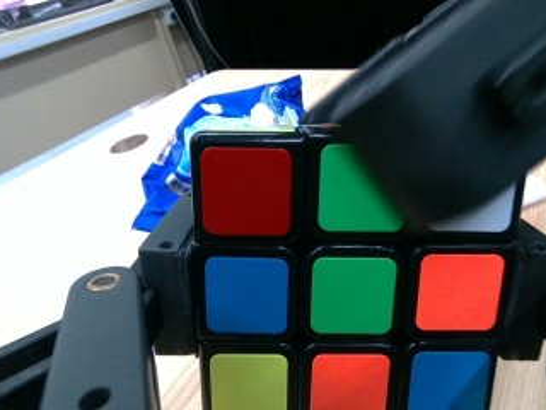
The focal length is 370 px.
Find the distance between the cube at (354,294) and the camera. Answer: approx. 7.2 cm
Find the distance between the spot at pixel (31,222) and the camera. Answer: approx. 35.8 cm
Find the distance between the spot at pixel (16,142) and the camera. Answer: approx. 137.9 cm
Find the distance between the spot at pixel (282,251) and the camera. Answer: approx. 7.1 cm
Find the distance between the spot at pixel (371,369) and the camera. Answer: approx. 7.4 cm
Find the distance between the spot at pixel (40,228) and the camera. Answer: approx. 34.6 cm
